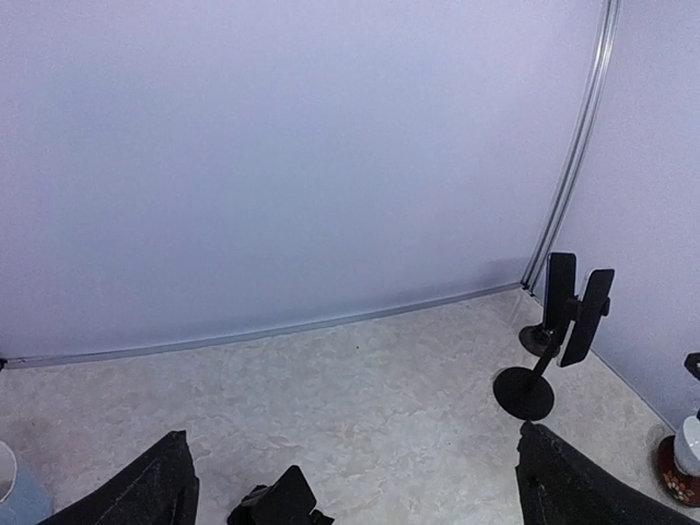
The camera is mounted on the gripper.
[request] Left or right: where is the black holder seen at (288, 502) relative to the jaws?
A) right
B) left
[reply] B
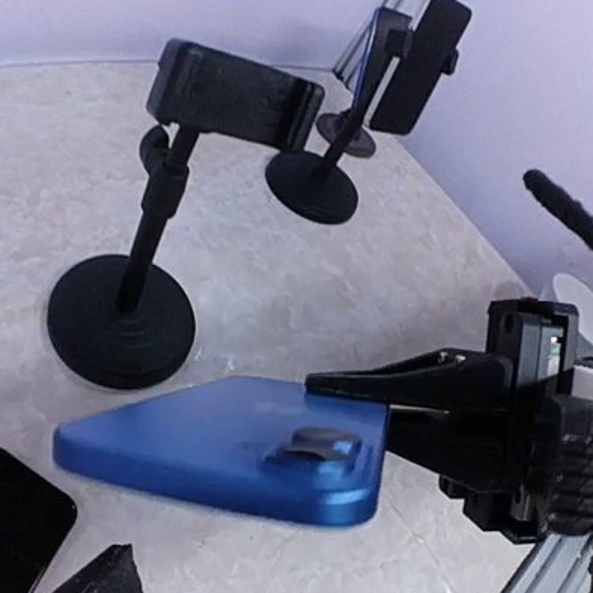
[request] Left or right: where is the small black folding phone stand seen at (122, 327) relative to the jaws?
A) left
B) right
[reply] A
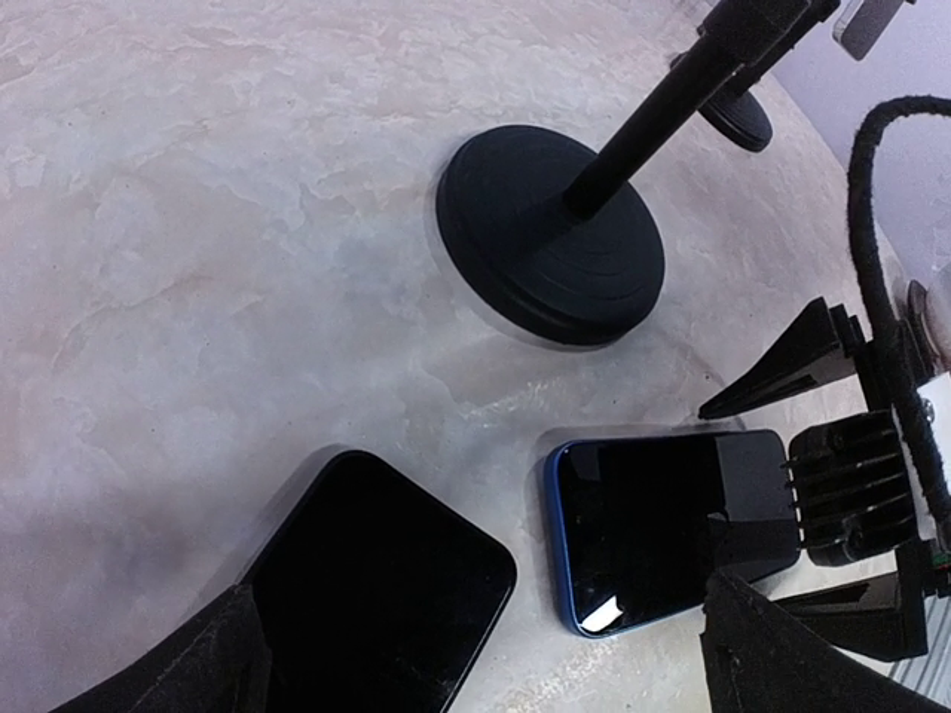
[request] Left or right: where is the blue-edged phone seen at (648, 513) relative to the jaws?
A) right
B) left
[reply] A
